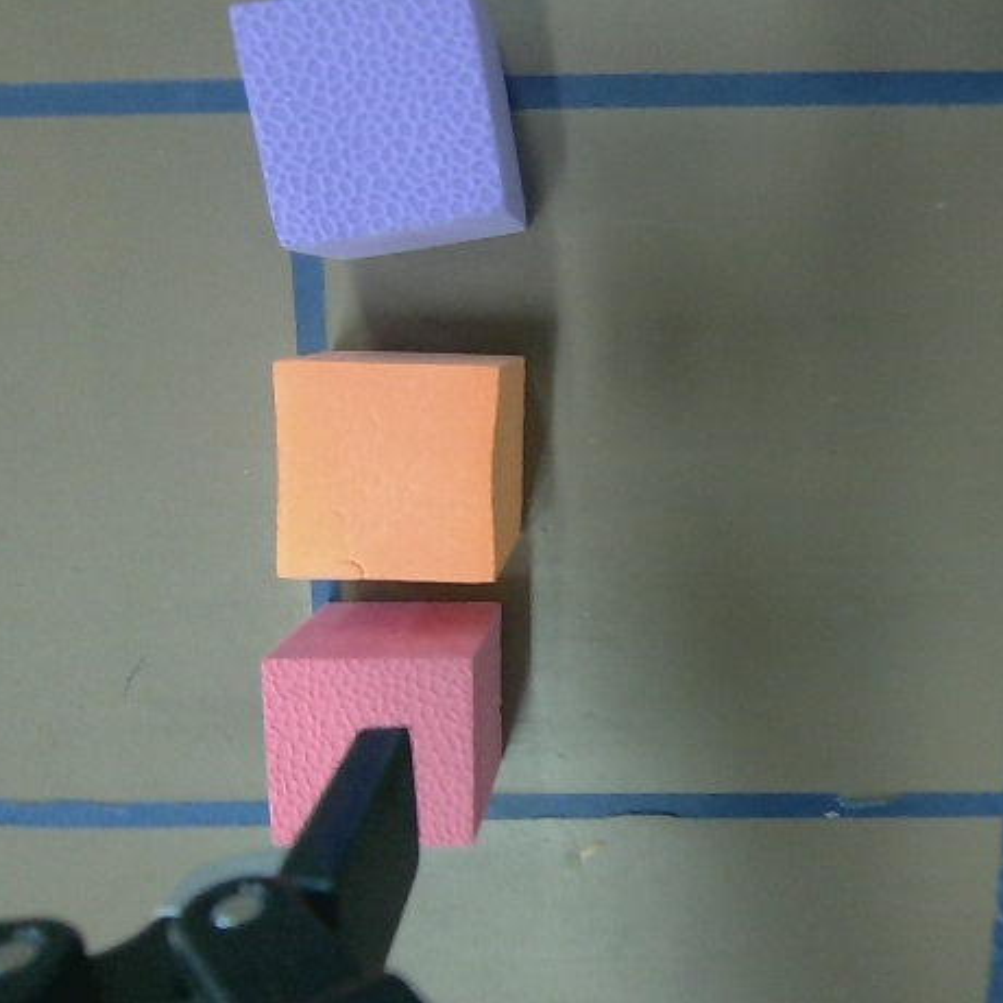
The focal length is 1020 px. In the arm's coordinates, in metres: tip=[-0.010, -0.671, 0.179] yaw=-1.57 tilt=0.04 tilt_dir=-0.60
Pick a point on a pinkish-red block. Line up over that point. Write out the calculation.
Pinkish-red block: at (369, 663)
Where the gripper would land: (682, 516)
Error right in the image ~ -0.090 m
Error up in the image ~ -0.029 m
Image right, in the arm's axes = (cos(yaw), sin(yaw)) = (cos(-1.57), sin(-1.57)) = (0.001, -1.000)
Image up, in the arm's axes = (-sin(yaw), cos(yaw)) = (1.000, 0.001)
Move = error right * image right + error up * image up = -0.090 * (0.001, -1.000) + (-0.029) * (1.000, 0.001) = (-0.029, 0.090) m
New position = tip + move = (-0.010, -0.671) + (-0.029, 0.090) = (-0.039, -0.581) m
Length of the move = sqrt((-0.029)**2 + 0.090**2) = 0.095 m
Already lined up (within 0.02 m)? 0.095 >= 0.02, so no
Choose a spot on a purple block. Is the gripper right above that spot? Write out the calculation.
Purple block: at (373, 79)
Where the gripper would land: (682, 516)
Error right in the image ~ -0.077 m
Error up in the image ~ 0.124 m
Image right, in the arm's axes = (cos(yaw), sin(yaw)) = (cos(-1.57), sin(-1.57)) = (0.001, -1.000)
Image up, in the arm's axes = (-sin(yaw), cos(yaw)) = (1.000, 0.001)
Move = error right * image right + error up * image up = -0.077 * (0.001, -1.000) + 0.124 * (1.000, 0.001) = (0.124, 0.077) m
New position = tip + move = (-0.010, -0.671) + (0.124, 0.077) = (0.114, -0.594) m
Length of the move = sqrt(0.124**2 + 0.077**2) = 0.146 m
Lined up (within 0.02 m)? 0.146 >= 0.02, so no
